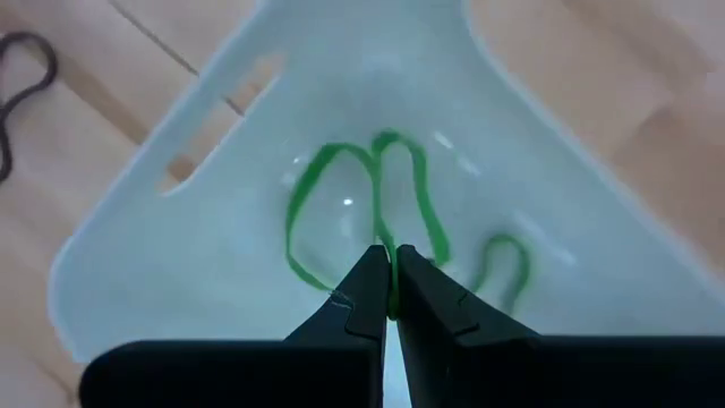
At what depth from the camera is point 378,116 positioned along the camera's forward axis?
161 mm

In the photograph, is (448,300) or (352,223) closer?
(448,300)

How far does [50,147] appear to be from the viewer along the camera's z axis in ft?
0.588

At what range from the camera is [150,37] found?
0.167 meters

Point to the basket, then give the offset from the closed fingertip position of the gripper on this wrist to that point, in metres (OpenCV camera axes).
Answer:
[171,261], offset (-0.104, 0.010, 0.071)

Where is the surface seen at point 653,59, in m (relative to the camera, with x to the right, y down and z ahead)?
(0.120, -0.059, 0.150)

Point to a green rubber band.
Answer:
(377, 195)

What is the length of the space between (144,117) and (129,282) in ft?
0.271

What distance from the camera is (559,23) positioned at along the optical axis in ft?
0.495

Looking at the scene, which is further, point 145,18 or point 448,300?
point 145,18

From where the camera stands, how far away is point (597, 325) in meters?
0.164

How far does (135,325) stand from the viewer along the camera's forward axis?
187 millimetres

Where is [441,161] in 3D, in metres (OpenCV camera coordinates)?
(0.035, -0.018, 0.161)

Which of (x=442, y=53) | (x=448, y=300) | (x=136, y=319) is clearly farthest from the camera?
(x=136, y=319)

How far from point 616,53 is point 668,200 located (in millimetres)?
66

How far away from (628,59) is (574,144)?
0.129 ft

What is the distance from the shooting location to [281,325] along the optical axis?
179mm

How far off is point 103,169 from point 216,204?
0.061 meters

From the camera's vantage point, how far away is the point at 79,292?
0.619 feet
